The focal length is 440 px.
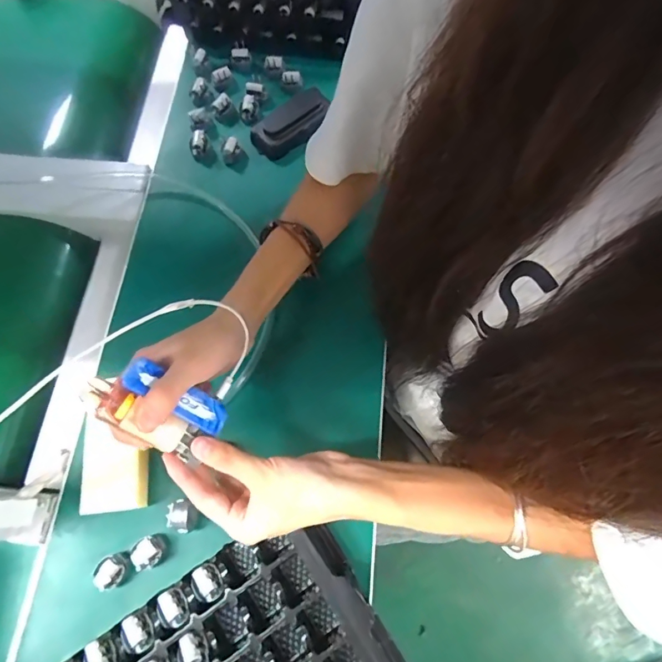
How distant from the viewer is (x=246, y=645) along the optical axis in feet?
1.164

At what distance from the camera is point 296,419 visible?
44.4 cm

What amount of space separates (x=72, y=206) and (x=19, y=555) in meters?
0.374

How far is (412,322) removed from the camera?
1.459 ft

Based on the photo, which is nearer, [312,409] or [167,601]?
[167,601]

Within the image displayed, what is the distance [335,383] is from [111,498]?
233 mm

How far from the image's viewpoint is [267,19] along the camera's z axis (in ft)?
1.850

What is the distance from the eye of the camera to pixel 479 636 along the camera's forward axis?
1014mm

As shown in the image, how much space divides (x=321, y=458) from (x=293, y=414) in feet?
0.419

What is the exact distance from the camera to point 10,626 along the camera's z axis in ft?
1.251

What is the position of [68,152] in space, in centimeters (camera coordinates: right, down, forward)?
(-40.8, -27.7, 67.4)

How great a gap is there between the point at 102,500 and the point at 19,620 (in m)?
0.122

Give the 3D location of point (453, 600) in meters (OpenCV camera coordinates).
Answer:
(0.285, 0.629, 1.045)

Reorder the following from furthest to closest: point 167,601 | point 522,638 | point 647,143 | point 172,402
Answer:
point 522,638 > point 167,601 > point 172,402 > point 647,143

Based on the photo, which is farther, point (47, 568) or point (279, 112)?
point (279, 112)

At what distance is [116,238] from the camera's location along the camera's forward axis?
1.759ft

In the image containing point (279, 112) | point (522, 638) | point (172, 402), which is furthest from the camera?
point (522, 638)

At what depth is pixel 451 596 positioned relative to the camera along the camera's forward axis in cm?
104.7

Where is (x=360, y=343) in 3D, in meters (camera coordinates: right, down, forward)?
(0.032, 0.014, 0.470)

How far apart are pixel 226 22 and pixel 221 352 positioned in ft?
1.619

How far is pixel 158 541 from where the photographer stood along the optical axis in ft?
1.289

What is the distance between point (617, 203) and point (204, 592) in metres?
0.397

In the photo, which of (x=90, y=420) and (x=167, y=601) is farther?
(x=90, y=420)
